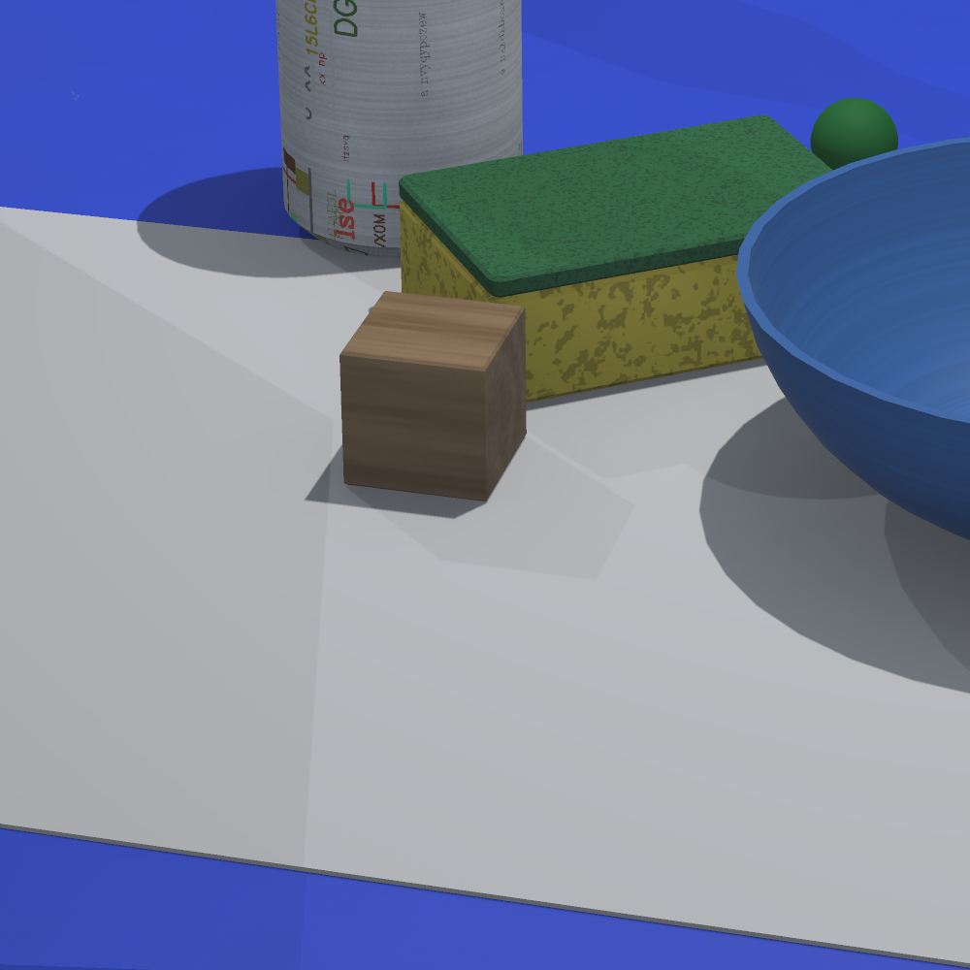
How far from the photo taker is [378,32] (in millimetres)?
1133

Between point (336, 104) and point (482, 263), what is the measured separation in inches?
3.81

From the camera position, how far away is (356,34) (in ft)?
3.73

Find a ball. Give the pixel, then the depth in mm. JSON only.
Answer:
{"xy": [853, 132], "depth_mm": 1199}

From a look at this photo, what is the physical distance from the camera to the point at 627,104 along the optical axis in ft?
4.18

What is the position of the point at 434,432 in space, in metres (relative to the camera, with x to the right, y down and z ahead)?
(-0.013, -0.013, 1.035)

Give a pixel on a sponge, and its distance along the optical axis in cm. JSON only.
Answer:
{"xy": [607, 246], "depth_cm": 108.4}

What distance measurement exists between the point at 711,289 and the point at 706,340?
15mm

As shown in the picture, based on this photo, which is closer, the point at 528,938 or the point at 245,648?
the point at 528,938

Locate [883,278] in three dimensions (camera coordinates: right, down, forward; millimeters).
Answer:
(106, -55, 1080)

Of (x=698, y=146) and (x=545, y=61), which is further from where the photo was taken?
(x=545, y=61)

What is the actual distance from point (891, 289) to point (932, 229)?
0.071 feet

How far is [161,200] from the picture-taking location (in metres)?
1.21

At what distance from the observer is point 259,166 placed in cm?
123.5

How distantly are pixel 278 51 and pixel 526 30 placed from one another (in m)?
0.18

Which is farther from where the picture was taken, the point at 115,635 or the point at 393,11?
the point at 393,11

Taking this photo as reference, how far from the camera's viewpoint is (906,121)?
4.128 feet

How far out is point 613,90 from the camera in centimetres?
128.3

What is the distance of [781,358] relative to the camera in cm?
98.7
